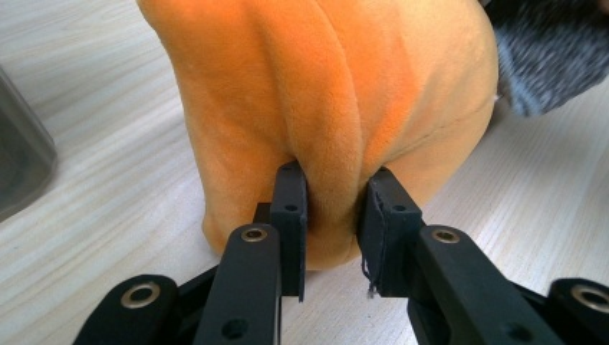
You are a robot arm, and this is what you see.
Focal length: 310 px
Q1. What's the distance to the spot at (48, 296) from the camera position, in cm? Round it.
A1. about 13 centimetres

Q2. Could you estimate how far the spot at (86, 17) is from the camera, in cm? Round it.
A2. about 23 centimetres

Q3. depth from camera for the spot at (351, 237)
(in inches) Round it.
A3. about 4 inches

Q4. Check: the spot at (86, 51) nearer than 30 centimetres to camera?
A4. yep

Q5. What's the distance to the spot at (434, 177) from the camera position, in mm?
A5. about 122 millimetres

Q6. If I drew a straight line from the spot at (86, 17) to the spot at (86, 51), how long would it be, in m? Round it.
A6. about 0.04 metres

